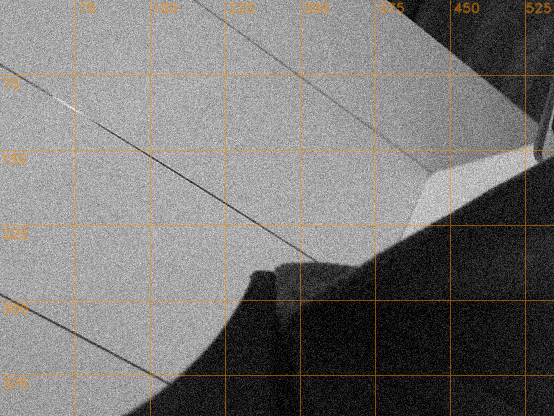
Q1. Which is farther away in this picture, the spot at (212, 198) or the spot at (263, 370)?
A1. Between the spot at (263, 370) and the spot at (212, 198), the one that lies farther from the camera is the spot at (212, 198).

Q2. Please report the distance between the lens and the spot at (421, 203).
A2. In camera coordinates, the spot at (421, 203) has a depth of 1.174 meters.

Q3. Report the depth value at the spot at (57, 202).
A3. The spot at (57, 202) appears at a camera distance of 0.894 meters.

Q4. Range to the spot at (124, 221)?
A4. The camera is separated from the spot at (124, 221) by 0.938 meters.

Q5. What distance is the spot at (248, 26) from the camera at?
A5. The distance between the camera and the spot at (248, 26) comes out to 1.055 meters.

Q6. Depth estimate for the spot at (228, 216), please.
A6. The depth of the spot at (228, 216) is 1.023 meters.

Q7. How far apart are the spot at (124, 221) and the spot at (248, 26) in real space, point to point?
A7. The Euclidean distance from the spot at (124, 221) to the spot at (248, 26) measures 0.553 meters.

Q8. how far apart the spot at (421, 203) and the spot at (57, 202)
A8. Going straight from the spot at (421, 203) to the spot at (57, 202) covers 0.899 meters.

